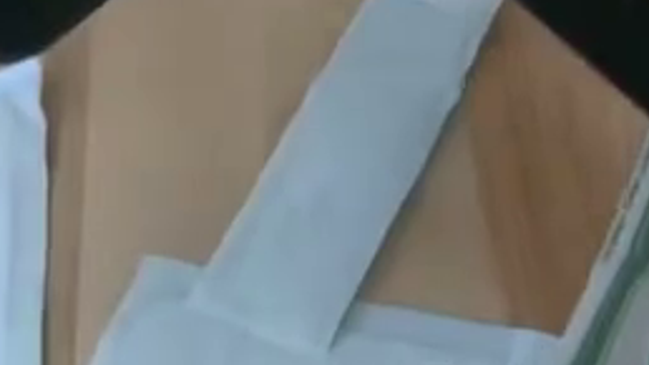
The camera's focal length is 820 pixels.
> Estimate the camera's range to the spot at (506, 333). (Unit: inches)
Approximately 5.5 inches
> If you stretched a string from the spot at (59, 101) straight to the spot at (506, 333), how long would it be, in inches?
Approximately 4.9 inches
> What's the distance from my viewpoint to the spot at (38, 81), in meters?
Approximately 0.211 meters
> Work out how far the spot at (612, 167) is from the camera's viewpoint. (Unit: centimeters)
Approximately 14.7 centimeters
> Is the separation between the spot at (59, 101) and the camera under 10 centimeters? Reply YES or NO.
NO
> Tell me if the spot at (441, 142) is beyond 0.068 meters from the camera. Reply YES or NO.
YES
